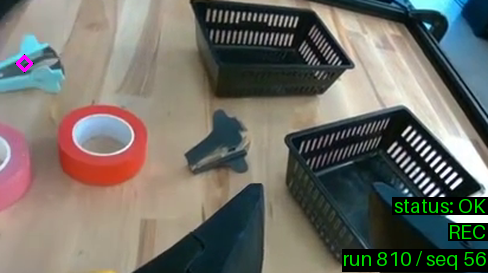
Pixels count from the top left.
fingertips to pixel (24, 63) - 32 cm
